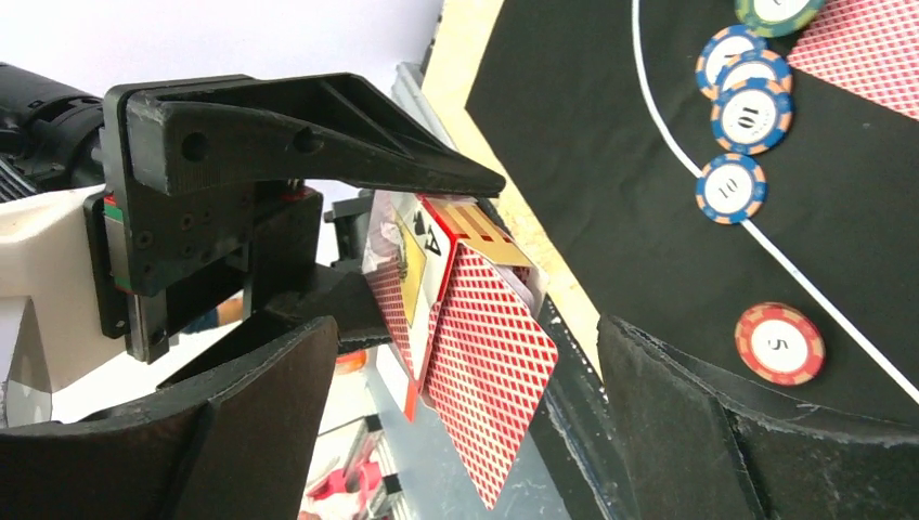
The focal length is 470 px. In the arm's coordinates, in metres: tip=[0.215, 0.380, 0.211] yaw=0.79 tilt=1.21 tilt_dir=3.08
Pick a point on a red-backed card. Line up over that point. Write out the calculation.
Red-backed card: pixel (856, 49)
Where the gripper would land: (462, 349)
Gap right in the image ≈ 0.032 m
Gap up in the image ≈ 0.124 m
Image right, in the arm's axes = (cos(yaw), sin(yaw)) = (cos(0.79), sin(0.79)) = (0.704, 0.710)
Image up, in the arm's axes = (-sin(yaw), cos(yaw)) = (-0.710, 0.704)
Move = gap right · image right + gap up · image up = 0.032 · (0.704, 0.710) + 0.124 · (-0.710, 0.704) = (-0.066, 0.110) m
Target = tip + move = (0.215, 0.380) + (-0.066, 0.110) = (0.149, 0.490) m
Distance to move = √((-0.066)² + 0.110²) = 0.128 m
Lined up before moving (within 0.02 m)? 0.128 ≥ 0.02, so no
